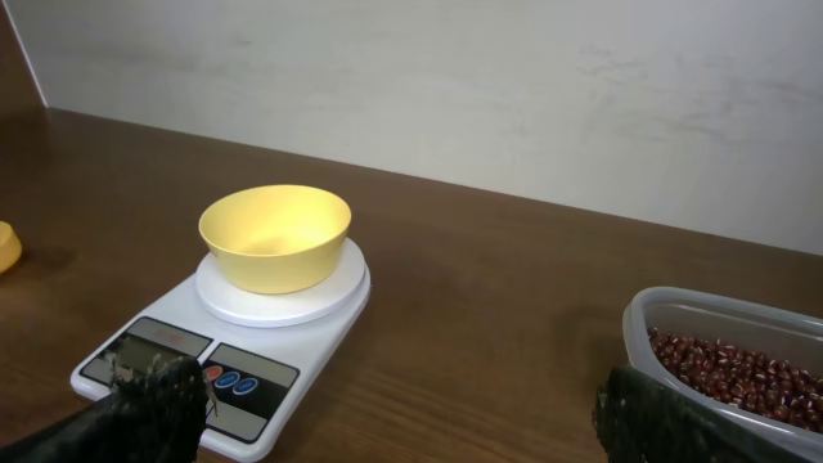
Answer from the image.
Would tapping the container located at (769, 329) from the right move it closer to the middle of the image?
yes

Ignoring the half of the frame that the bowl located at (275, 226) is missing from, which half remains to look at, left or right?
left

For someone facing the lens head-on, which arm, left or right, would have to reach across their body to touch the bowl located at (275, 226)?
left

